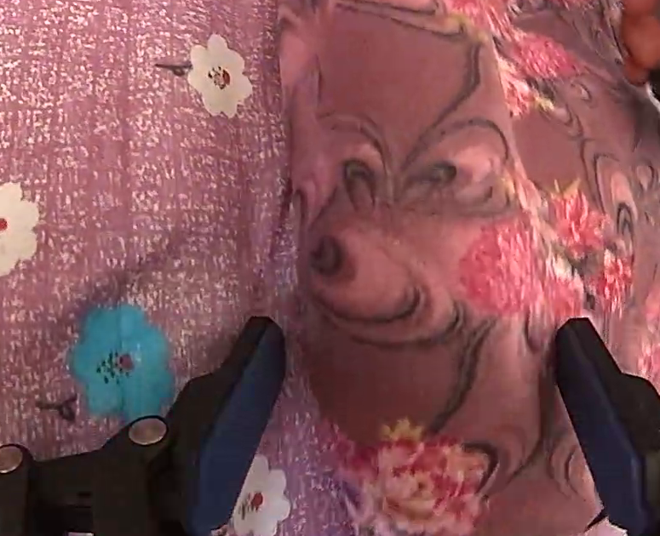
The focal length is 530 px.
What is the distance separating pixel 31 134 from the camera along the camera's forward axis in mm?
107

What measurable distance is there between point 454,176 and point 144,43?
0.092 m

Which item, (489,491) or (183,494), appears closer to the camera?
(183,494)

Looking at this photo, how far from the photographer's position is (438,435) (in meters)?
0.105

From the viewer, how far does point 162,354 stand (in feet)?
0.385

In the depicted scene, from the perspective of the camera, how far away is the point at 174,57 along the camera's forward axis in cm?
13.4

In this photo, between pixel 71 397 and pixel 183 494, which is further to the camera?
pixel 71 397

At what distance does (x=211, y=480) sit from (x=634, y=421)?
6.9cm

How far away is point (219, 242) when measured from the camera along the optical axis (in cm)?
13.3

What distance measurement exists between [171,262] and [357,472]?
0.066 meters

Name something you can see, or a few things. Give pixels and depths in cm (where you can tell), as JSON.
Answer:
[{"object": "small pink floral garment", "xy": [429, 162]}, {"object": "pink flowered bedsheet", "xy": [2, 44], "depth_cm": 10.4}]

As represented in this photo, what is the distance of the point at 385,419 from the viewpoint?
11.0 cm

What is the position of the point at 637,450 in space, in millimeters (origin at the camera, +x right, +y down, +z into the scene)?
(46, 31, 68)

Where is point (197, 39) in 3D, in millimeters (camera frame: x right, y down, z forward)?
(-41, -64, 139)

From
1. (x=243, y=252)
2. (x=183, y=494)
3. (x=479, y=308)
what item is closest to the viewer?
(x=183, y=494)

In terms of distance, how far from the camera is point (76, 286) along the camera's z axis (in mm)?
109

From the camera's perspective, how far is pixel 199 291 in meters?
0.127
